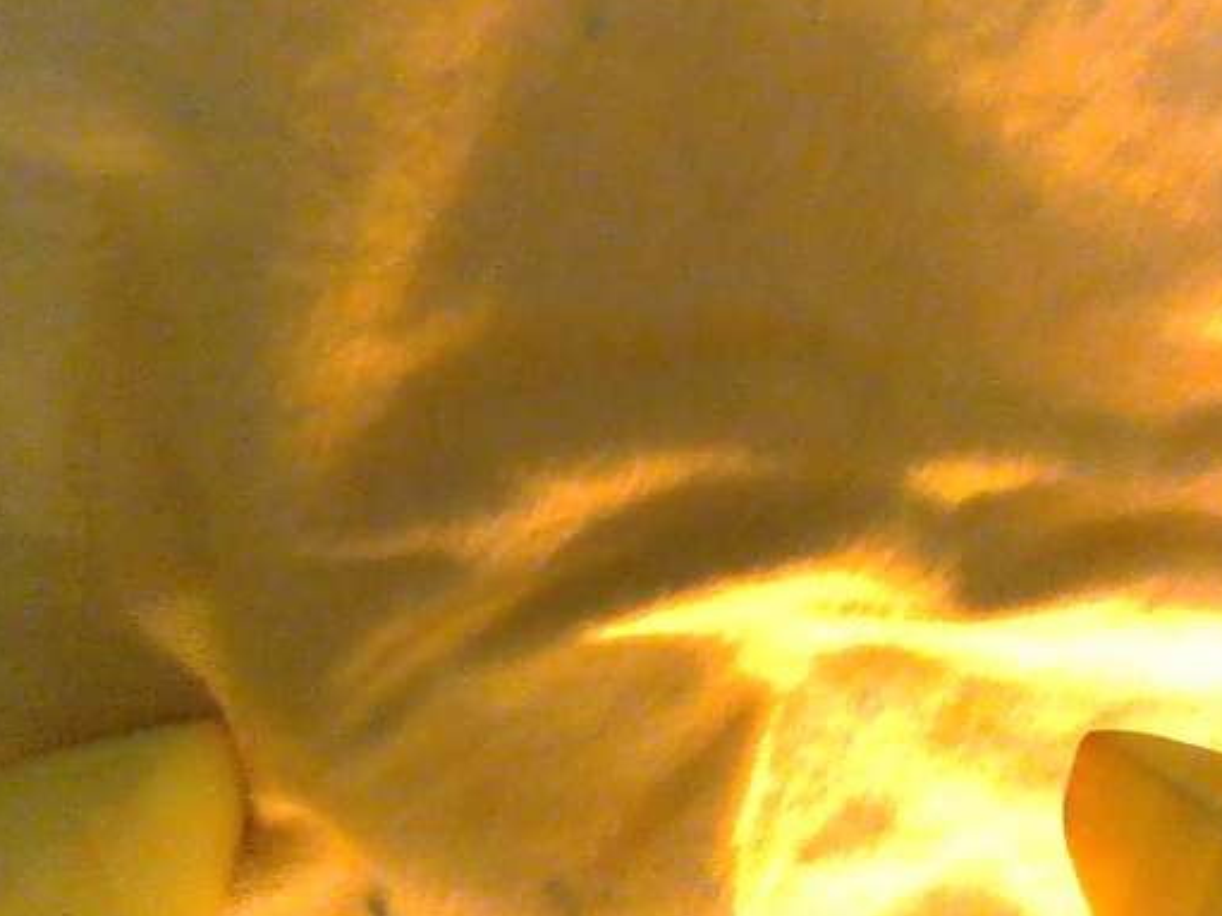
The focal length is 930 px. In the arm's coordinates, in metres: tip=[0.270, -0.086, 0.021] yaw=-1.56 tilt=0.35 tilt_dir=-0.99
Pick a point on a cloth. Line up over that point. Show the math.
Cloth: at (680, 364)
Where the gripper would land: (623, 724)
Error right in the image ≈ 0.006 m
Error up in the image ≈ 0.039 m
Image right, in the arm's axes = (cos(yaw), sin(yaw)) = (cos(-1.56), sin(-1.56)) = (0.011, -1.000)
Image up, in the arm's axes = (-sin(yaw), cos(yaw)) = (1.000, 0.011)
Move = error right × image right + error up × image up = 0.006 × (0.011, -1.000) + 0.039 × (1.000, 0.011) = (0.039, -0.006) m
Target = tip + move = (0.270, -0.086) + (0.039, -0.006) = (0.309, -0.092) m
Distance to move = √(0.039² + (-0.006)²) = 0.039 m
Lined up before the move (within 0.02 m)? 0.039 ≥ 0.02, so no
